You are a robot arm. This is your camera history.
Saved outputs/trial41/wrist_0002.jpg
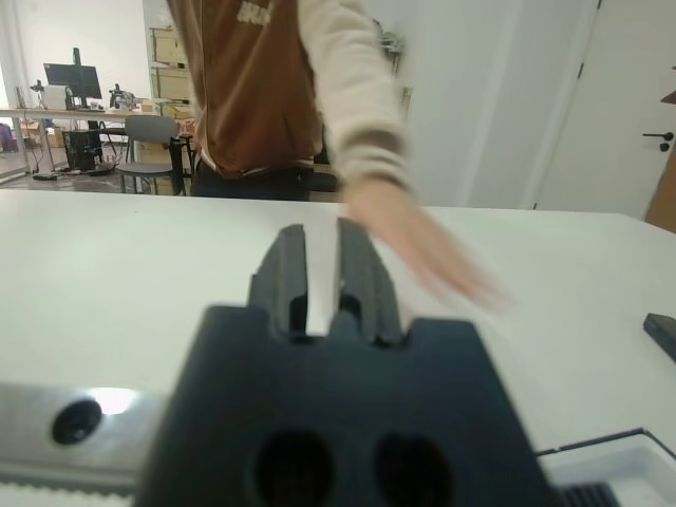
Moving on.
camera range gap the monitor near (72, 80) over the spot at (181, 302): 2.73 m
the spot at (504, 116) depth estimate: 2.50 m
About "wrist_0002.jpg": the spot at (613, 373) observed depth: 0.26 m
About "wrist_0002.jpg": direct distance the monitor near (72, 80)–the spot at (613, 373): 4.28 m
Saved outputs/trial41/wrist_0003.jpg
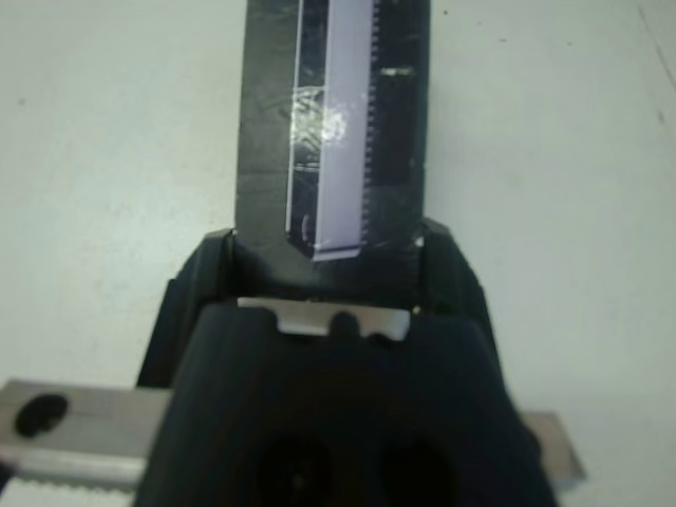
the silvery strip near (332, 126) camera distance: 0.09 m
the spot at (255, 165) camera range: 0.10 m
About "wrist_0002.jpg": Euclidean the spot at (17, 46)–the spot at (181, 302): 4.45 m
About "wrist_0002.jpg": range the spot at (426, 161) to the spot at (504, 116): 0.68 m
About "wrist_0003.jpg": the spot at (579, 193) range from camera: 0.13 m
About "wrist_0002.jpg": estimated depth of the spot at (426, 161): 2.66 m
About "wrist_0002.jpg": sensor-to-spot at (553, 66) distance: 2.36 m
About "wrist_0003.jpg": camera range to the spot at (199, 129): 0.14 m
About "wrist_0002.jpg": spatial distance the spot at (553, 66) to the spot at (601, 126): 0.62 m
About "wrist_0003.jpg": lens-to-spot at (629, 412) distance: 0.11 m
